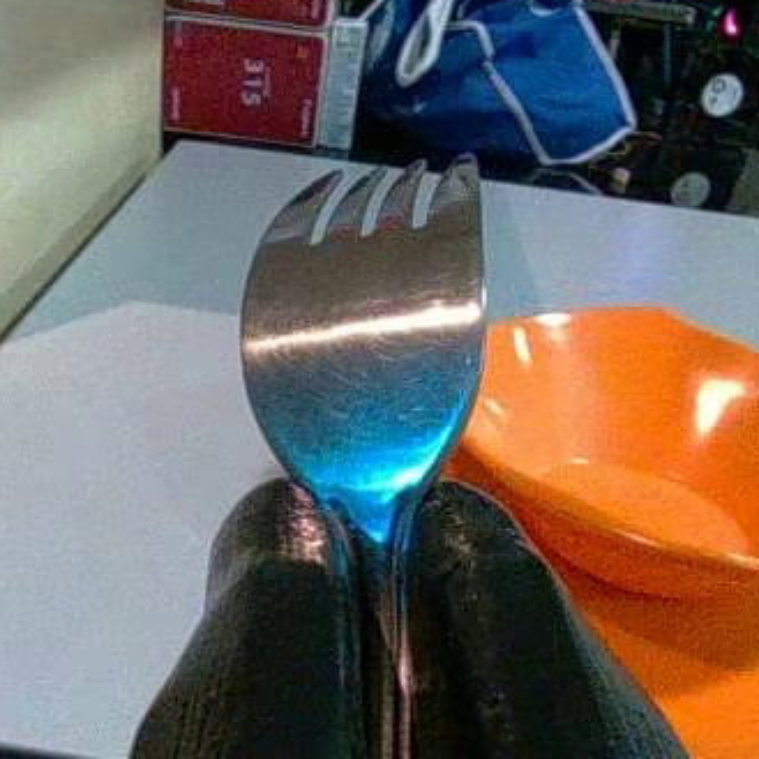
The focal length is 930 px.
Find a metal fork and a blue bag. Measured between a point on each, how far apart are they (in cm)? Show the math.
Metal fork: at (363, 324), depth ≈ 10.7 cm
Blue bag: at (490, 65), depth ≈ 84.9 cm
Offset across the image ≈ 38.4 cm
Depth offset = 84.9 − 10.7 = 74.2 cm
Distance = √(offset across the image² + depth offset²) = √(38.4² + 74.2²) = 83.5 cm
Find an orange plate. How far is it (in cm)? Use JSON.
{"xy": [670, 457], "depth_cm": 37.6}
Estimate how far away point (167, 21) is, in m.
0.824
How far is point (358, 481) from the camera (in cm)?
10.0
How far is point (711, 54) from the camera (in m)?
1.026
